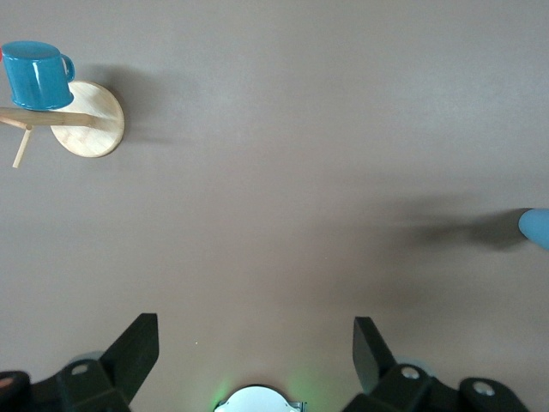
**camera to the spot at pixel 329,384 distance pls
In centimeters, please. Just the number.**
70.7

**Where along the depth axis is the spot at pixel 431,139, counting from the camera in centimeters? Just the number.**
58.9

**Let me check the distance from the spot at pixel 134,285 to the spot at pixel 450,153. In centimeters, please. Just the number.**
65.3

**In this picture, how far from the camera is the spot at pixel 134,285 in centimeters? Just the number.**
66.3

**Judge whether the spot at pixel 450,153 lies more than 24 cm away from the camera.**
Yes

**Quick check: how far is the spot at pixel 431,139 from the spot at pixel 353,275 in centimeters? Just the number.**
29.0

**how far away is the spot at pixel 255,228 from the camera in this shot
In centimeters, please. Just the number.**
63.2

